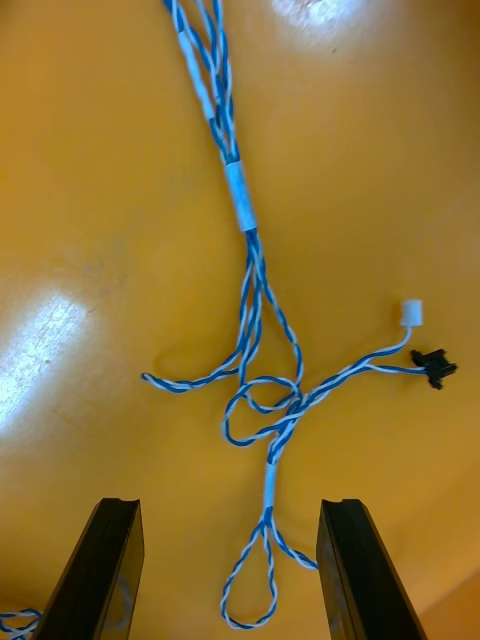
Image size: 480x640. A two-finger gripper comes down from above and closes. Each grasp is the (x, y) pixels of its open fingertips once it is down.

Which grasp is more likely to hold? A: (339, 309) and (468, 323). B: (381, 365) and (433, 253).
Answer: A

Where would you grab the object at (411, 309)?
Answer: [[328, 319], [478, 317]]

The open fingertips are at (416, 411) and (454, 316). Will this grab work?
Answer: Yes

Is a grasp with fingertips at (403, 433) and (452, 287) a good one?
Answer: Yes

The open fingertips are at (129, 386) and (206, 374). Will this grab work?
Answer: No

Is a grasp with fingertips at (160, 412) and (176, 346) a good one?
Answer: Yes

